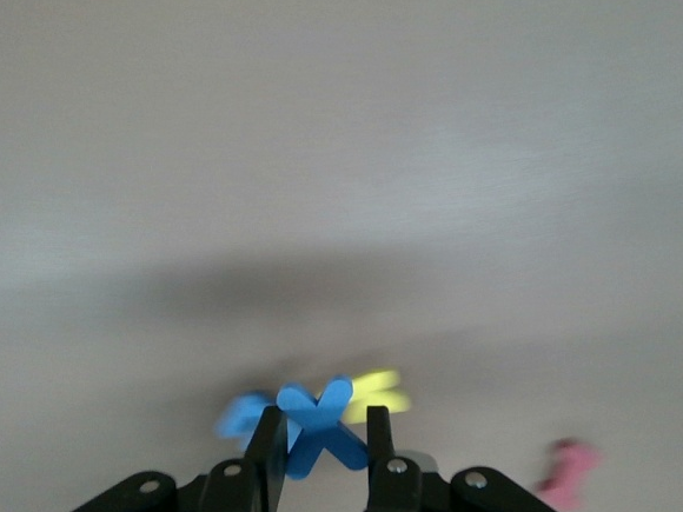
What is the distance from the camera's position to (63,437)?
0.740 feet

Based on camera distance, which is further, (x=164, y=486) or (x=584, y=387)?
(x=584, y=387)

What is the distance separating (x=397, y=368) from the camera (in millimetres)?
216

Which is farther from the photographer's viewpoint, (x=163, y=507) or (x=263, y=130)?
(x=263, y=130)

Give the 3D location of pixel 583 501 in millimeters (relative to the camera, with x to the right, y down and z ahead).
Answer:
(118, 120, 214)

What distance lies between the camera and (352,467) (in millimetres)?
152

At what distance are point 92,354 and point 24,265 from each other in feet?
0.18

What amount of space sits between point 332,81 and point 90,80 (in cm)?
11.3

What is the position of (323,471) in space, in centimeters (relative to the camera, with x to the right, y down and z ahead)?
(-0.9, 10.5, 22.0)

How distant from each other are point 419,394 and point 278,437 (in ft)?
0.31

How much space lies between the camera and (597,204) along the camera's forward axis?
207 mm

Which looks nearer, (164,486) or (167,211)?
(164,486)

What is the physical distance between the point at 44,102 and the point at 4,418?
15.4 centimetres

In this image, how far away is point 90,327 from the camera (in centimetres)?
22.2

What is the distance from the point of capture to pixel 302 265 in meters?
0.21

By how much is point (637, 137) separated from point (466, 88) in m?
0.08

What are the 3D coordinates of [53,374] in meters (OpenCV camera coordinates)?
(-0.140, 0.058, 0.224)

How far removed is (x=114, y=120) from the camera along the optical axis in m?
0.22

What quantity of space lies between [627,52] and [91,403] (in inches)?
11.89

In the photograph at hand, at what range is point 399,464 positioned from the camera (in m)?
0.12

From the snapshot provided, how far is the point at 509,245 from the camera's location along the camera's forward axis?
0.689 ft
